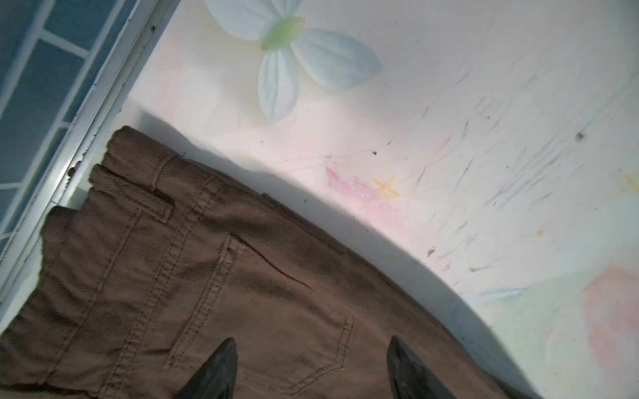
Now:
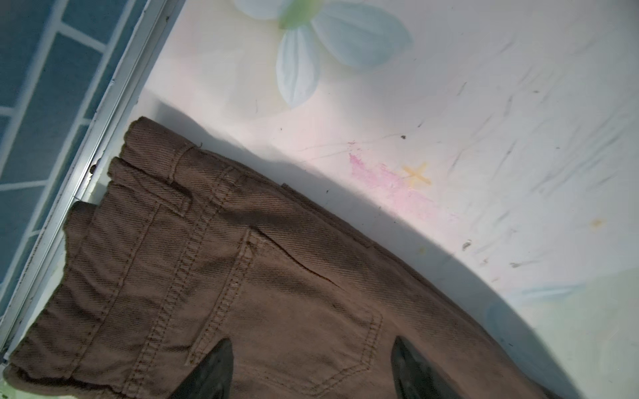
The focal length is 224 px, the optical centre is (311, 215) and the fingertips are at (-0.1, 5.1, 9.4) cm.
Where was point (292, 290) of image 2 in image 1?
[270, 293]
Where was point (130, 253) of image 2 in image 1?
[111, 258]
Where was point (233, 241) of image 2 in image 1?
[214, 247]
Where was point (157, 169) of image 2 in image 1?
[139, 177]
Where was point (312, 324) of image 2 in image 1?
[290, 325]
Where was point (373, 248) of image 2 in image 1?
[346, 254]
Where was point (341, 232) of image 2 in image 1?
[317, 239]
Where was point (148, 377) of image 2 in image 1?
[126, 380]
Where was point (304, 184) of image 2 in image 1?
[283, 194]
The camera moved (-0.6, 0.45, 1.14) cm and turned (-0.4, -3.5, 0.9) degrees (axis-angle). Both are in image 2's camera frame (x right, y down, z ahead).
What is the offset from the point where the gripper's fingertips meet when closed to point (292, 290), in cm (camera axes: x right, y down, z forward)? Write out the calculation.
Same point in image 1: (270, 293)
Lens distortion: small
Without the rotation = (270, 293) rotated by (0.4, 3.5, -0.9) degrees = (285, 291)
Parallax in x = 285 − 292 = -7 px, too small to triangulate
Depth by eye ≈ 16.5 cm
Right of the camera ≈ -1.4 cm
Down from the camera ≈ 5.1 cm
Offset = (right, down, depth) − fingertips = (-1.4, 5.1, 16.5) − (-0.1, 5.1, 9.4) = (-1.3, 0.0, 7.1) cm
Would the fingertips close on that exact spot? no
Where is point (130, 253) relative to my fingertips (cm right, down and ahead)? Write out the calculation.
Same point in image 1: (111, 258)
Lens distortion: small
Without the rotation = (111, 258) rotated by (0.4, 3.5, -0.9) degrees = (135, 257)
Parallax in x = 135 − 130 = 5 px, too small to triangulate
Depth by eye ≈ 16.0 cm
Right of the camera ≈ -12.9 cm
Down from the camera ≈ 2.4 cm
Offset = (right, down, depth) − fingertips = (-12.9, 2.4, 16.0) − (-0.1, 5.1, 9.4) = (-12.8, -2.7, 6.6) cm
Would the fingertips close on that exact spot? no
